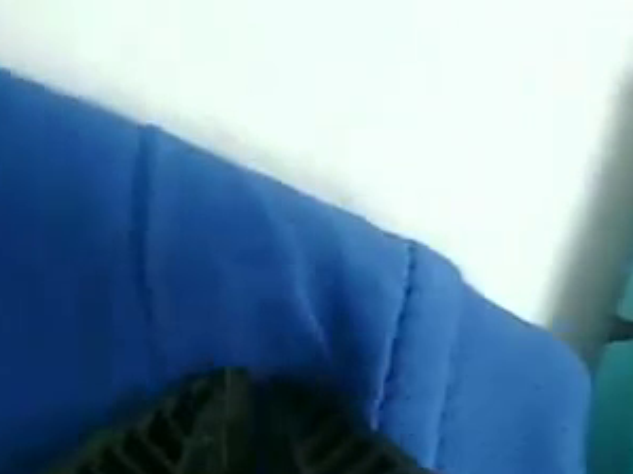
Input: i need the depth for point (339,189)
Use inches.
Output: 5.7 inches.
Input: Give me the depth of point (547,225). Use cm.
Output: 14.8 centimetres.
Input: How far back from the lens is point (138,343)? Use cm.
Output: 12.9 centimetres.
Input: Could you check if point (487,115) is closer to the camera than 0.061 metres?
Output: No.
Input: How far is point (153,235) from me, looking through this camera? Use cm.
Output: 12.9 centimetres.
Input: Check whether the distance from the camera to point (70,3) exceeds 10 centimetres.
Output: Yes.
